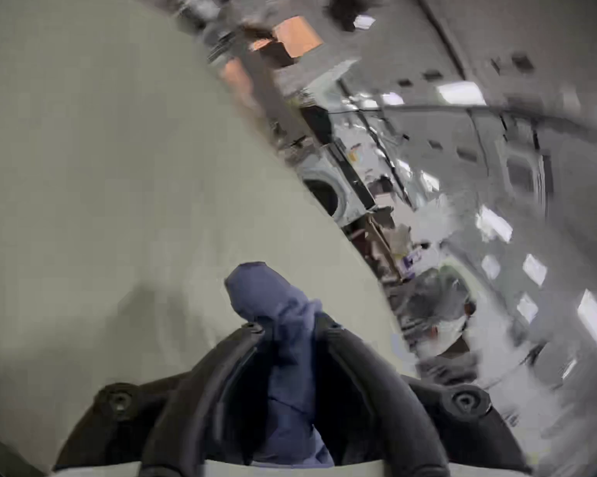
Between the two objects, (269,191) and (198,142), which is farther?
(269,191)

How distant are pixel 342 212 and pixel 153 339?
149.8 cm

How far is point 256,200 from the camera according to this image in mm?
533

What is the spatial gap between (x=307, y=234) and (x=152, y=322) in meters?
0.606

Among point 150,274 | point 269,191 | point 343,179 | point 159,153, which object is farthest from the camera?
point 343,179

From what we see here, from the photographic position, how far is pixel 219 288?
0.263 metres

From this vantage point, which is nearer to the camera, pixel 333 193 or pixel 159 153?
pixel 159 153

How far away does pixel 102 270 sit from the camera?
14.2 centimetres

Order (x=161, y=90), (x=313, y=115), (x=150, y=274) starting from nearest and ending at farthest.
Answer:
(x=150, y=274)
(x=161, y=90)
(x=313, y=115)

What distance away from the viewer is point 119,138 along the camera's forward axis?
216 mm

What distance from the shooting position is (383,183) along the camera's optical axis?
2.419m

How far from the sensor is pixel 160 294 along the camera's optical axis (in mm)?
187

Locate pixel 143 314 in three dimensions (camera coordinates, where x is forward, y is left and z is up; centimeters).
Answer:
(15.9, 13.7, -7.2)

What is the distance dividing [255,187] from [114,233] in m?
0.443

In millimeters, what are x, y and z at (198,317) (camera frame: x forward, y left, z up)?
(212, 105, -86)

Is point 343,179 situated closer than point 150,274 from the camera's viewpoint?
No

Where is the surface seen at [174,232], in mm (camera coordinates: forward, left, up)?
(246, 154, 5)

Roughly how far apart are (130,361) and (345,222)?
156.8 centimetres

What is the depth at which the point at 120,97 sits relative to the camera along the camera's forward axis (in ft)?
0.777

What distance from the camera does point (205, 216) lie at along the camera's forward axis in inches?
12.54

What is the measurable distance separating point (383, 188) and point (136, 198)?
2594 mm

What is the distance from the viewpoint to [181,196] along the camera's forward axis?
11.47 inches

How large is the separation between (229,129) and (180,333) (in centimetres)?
73.3
